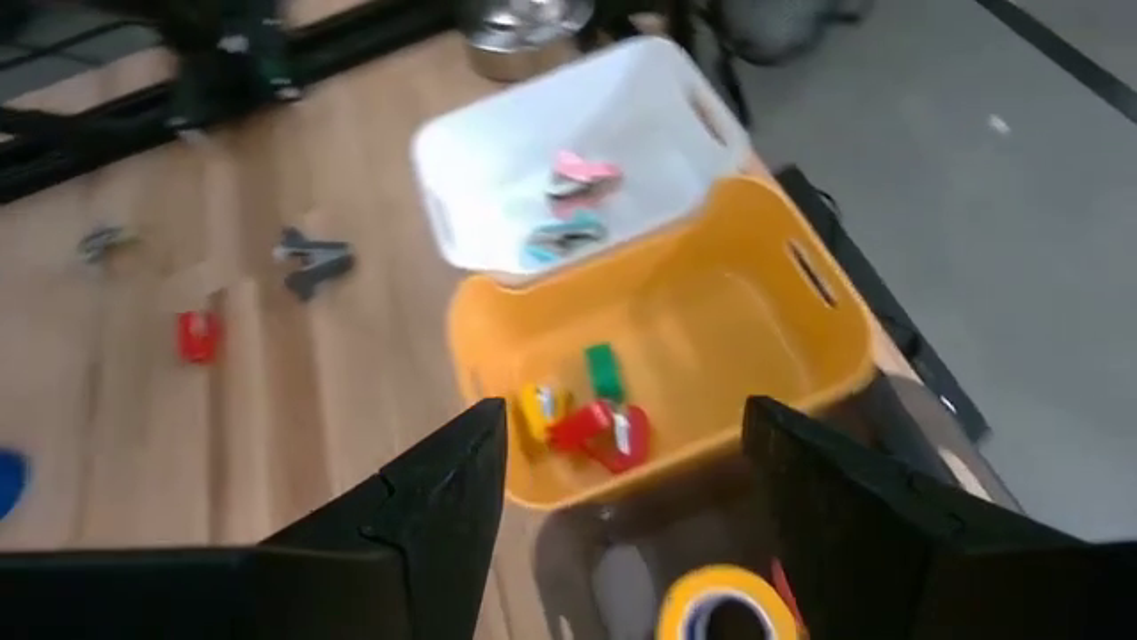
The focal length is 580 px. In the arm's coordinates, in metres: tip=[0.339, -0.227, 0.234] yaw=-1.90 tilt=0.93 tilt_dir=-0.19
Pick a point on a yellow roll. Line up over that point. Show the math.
Yellow roll: at (729, 612)
Spot straight below the gripper: (679, 585)
Error right in the image ≈ 0.023 m
Error up in the image ≈ -0.018 m
Image right, in the arm's axes = (cos(yaw), sin(yaw)) = (cos(-1.90), sin(-1.90)) = (-0.323, -0.946)
Image up, in the arm's axes = (-sin(yaw), cos(yaw)) = (0.946, -0.323)
Move = error right × image right + error up × image up = 0.023 × (-0.323, -0.946) + (-0.018) × (0.946, -0.323) = (-0.024, -0.016) m
Goal = tip + move = (0.339, -0.227) + (-0.024, -0.016) = (0.315, -0.243) m
Distance to move = √((-0.024)² + (-0.016)²) = 0.029 m
Lined up already (within 0.02 m)? 0.029 ≥ 0.02, so no
